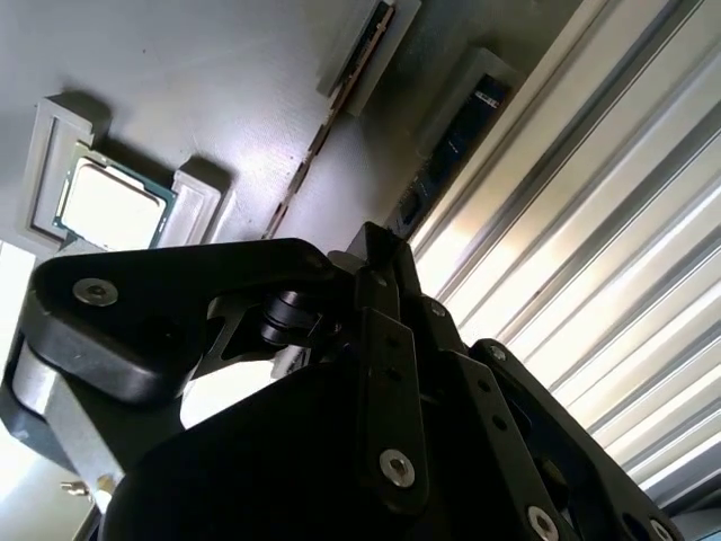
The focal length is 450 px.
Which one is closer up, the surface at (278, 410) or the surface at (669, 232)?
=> the surface at (278, 410)
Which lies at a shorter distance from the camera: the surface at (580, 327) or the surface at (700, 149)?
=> the surface at (700, 149)
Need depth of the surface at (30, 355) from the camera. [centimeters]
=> approximately 6.9 centimetres
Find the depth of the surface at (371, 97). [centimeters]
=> approximately 15.2 centimetres
